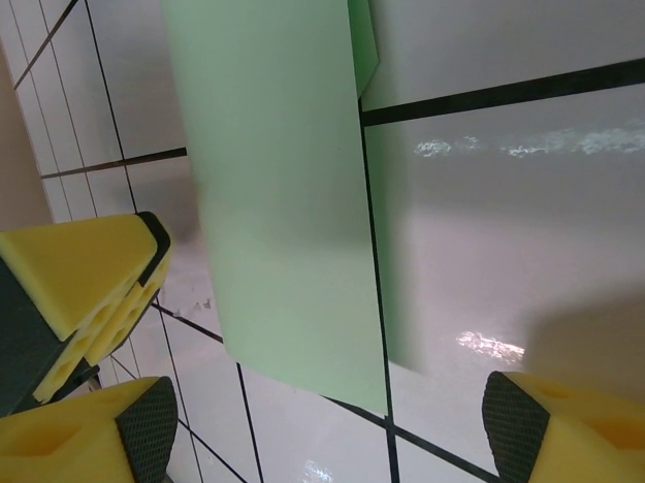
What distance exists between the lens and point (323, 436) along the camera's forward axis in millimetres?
169

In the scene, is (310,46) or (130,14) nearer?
(310,46)

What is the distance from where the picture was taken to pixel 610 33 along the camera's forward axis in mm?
70

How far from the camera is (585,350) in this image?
8.5 centimetres

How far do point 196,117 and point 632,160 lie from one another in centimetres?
14.1

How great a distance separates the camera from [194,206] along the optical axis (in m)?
0.201

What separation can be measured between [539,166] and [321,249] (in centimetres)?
7.0

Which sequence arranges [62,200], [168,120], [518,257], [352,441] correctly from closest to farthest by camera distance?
[518,257], [352,441], [168,120], [62,200]

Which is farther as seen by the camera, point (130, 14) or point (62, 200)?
point (62, 200)

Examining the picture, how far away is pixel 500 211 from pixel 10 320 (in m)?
0.131

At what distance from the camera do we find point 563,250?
8.4 cm

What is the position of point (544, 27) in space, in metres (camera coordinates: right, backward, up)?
(0.042, -0.076, 0.040)

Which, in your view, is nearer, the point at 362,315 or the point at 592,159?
the point at 592,159

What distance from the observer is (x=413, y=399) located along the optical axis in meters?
0.126

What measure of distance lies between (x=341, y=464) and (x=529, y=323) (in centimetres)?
11.0

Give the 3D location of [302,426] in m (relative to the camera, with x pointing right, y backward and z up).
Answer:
(-0.009, -0.179, -0.082)

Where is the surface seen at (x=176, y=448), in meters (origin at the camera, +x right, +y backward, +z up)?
(-0.126, -0.349, -0.180)

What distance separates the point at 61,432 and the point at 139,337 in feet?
0.975

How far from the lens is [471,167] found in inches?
3.69

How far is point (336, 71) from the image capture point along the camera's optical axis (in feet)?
0.372

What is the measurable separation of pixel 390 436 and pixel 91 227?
4.67 inches

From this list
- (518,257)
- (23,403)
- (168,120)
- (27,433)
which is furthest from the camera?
(168,120)

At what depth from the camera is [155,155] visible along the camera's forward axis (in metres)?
0.221
